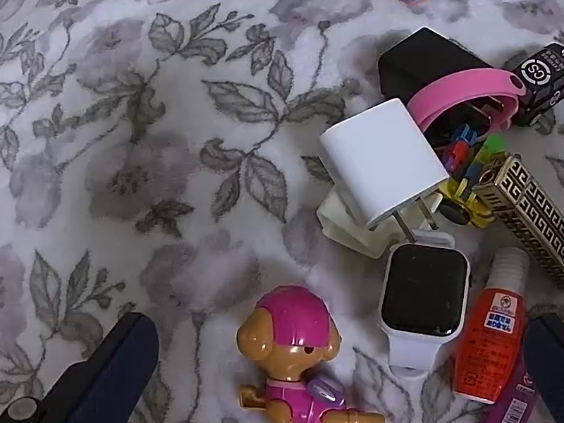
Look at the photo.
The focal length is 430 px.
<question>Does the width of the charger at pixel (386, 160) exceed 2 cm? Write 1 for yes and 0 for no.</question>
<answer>1</answer>
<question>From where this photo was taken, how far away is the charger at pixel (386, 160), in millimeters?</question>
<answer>176</answer>
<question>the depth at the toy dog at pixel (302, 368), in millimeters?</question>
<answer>176</answer>
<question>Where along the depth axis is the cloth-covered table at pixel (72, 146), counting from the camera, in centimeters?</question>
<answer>25.2</answer>
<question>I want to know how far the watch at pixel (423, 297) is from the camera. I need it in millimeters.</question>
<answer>163</answer>
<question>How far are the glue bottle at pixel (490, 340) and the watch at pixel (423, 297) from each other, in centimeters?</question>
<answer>4.6</answer>
